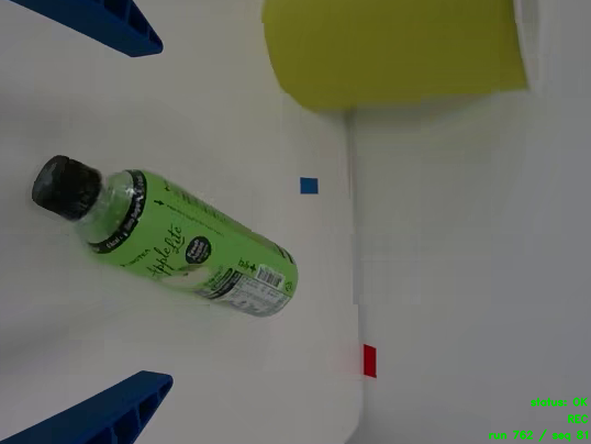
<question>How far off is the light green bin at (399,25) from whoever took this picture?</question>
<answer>351 millimeters</answer>
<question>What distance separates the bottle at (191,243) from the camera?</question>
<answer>265 millimeters</answer>
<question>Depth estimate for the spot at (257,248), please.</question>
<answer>318 millimeters</answer>
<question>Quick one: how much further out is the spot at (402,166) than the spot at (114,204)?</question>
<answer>304 millimeters</answer>
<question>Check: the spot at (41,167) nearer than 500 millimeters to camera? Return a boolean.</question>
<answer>true</answer>
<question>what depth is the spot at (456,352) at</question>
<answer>522 millimeters</answer>
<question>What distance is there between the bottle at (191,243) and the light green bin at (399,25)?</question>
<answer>245 millimeters</answer>
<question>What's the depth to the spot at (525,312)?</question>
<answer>475 millimeters</answer>
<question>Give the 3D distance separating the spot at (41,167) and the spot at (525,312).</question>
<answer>478 millimeters</answer>
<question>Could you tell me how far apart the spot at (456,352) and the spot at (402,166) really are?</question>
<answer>233 millimeters</answer>
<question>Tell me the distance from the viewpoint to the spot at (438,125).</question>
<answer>511 millimeters</answer>
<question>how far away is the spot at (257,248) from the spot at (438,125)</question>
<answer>305 millimeters</answer>
